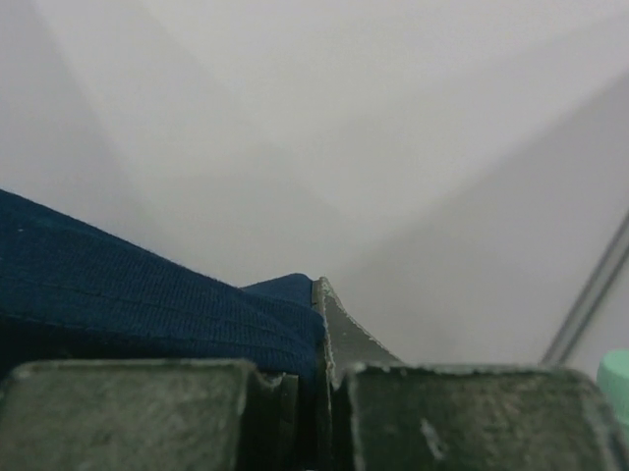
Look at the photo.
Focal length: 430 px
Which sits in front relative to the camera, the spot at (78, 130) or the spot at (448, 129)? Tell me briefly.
Going with the spot at (448, 129).

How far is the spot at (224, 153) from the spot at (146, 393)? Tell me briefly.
Looks like 699 mm.

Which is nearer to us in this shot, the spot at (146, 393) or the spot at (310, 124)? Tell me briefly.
the spot at (146, 393)

